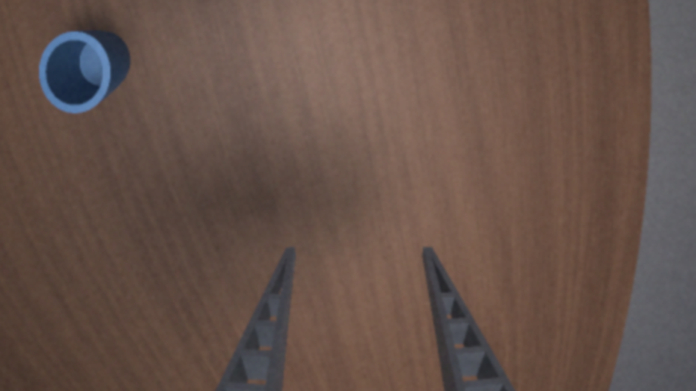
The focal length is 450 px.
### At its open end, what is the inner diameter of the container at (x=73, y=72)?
1.0 inches.

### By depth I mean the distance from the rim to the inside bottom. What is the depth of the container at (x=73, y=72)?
1.3 inches.

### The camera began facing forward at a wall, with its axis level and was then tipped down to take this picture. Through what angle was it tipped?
63°.

